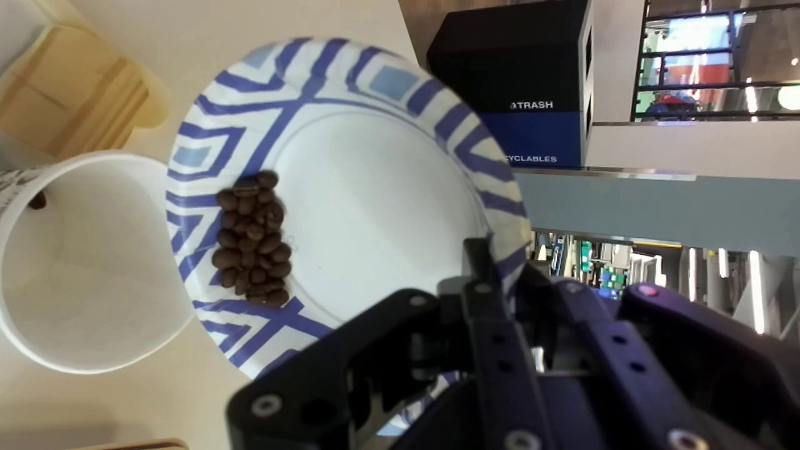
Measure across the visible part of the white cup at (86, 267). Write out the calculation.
Physical size ~ 8.5 cm
Edge pixels: (66, 161), (106, 371)
Apparent size = sqrt((106 - 66)**2 + (371 - 161)**2) = 214 px
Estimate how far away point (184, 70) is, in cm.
32.7
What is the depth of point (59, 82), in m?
0.25
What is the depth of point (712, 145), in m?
2.90
